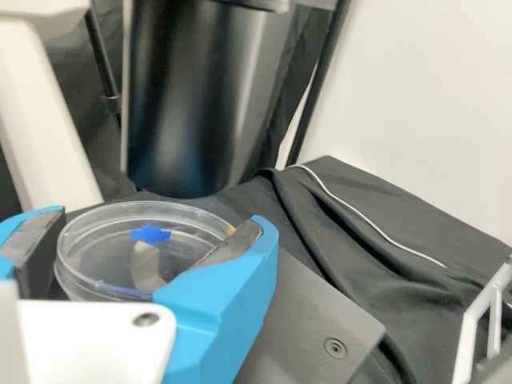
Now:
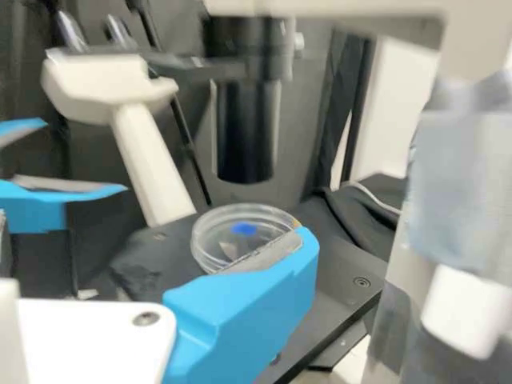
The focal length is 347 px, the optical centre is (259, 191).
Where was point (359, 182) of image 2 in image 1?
[307, 163]
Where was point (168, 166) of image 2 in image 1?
[61, 127]
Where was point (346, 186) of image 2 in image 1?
[293, 166]
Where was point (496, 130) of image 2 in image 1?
out of view
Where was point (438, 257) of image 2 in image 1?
out of view
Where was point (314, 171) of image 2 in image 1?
[260, 143]
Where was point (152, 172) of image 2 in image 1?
[32, 135]
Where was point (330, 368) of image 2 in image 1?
out of view
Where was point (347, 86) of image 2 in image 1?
[310, 54]
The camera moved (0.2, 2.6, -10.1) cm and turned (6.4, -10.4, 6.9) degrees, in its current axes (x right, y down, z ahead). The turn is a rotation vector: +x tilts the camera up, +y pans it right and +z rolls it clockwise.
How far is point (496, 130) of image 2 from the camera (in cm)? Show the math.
Same point in image 1: out of view, so can't triangulate
Depth ≈ 10.0 cm
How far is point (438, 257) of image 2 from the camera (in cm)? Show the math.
Same point in image 1: out of view, so can't triangulate
Depth ≈ 11.8 cm
